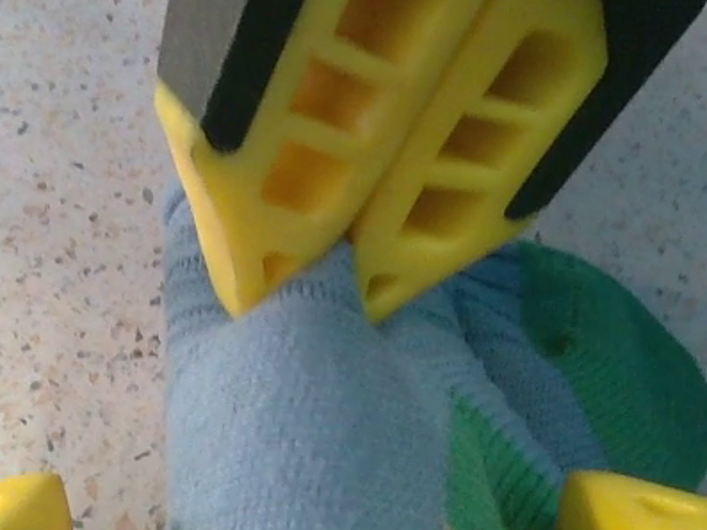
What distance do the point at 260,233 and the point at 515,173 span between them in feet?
0.12

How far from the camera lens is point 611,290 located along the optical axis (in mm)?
160

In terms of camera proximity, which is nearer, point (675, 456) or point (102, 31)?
point (675, 456)

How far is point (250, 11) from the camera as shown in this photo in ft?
0.23

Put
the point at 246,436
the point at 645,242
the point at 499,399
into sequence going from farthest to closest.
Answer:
the point at 645,242 > the point at 499,399 > the point at 246,436

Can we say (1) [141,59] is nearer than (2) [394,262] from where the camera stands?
No

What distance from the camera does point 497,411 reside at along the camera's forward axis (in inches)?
4.15

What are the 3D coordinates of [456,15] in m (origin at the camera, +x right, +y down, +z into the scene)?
(0.011, -0.028, 0.078)

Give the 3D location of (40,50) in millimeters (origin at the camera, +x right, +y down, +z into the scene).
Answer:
(-87, -60, 186)

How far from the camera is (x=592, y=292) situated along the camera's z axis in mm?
156

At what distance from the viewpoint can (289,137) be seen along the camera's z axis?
83 millimetres

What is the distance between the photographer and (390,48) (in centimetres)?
8.0

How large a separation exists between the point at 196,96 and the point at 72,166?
0.10m

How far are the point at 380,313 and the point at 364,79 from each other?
0.134ft

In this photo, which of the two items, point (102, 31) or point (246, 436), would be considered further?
point (102, 31)

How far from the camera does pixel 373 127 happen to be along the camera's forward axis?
8.5 centimetres

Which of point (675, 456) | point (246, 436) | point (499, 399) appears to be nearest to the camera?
point (246, 436)

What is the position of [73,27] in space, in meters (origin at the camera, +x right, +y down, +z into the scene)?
(-0.080, -0.068, 0.193)

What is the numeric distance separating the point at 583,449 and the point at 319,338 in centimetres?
6.4

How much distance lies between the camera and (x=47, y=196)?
16.1 centimetres

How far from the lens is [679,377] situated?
15.6 centimetres

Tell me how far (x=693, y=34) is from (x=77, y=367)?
0.726 ft

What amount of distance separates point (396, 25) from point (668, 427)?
10.6 centimetres
